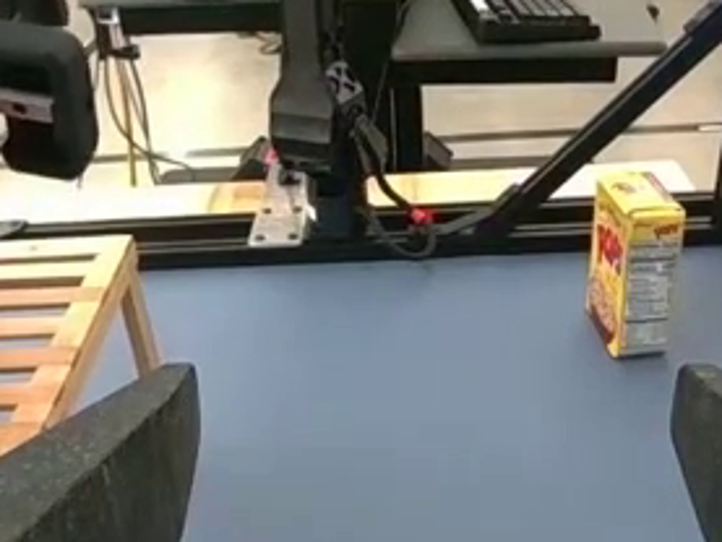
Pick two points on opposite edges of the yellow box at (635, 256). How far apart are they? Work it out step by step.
True size ≈ 13.7 cm
Endpoints: (627, 356), (643, 172)
Apparent size = √((643 - 627)² + (356 - 172)²) = 185 px
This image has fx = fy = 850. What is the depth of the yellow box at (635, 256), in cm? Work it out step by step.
Distance = focal length × true size / apparent size = 850 × 13.7 / 185 = 62.9 cm
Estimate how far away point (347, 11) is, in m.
1.10
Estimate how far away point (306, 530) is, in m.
0.52
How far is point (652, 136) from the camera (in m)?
2.40
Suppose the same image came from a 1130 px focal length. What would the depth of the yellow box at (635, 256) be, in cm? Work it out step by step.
Distance = focal length × true size / apparent size = 1130 × 13.7 / 185 = 83.7 cm
